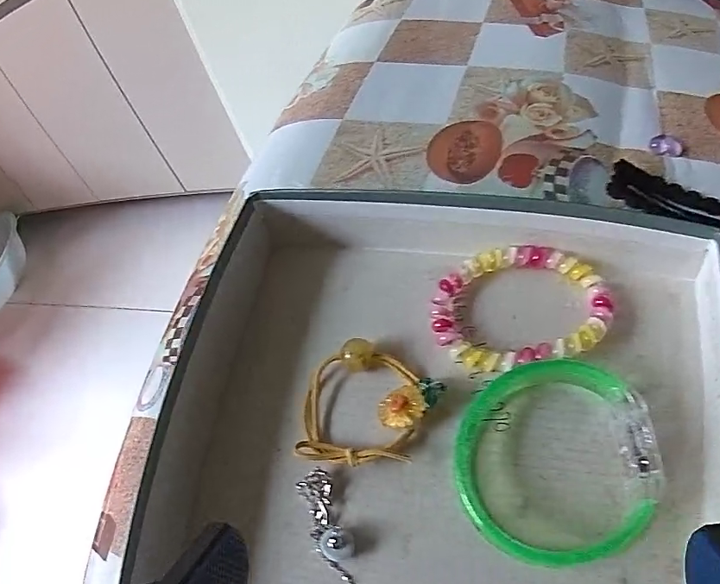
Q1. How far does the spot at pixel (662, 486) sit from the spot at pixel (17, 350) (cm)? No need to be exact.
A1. Around 140 centimeters, point to point.

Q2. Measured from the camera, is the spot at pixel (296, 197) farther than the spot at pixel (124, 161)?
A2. No

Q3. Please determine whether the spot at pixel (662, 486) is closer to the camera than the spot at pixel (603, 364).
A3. Yes

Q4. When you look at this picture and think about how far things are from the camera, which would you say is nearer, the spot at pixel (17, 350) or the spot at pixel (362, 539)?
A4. The spot at pixel (362, 539) is nearer.

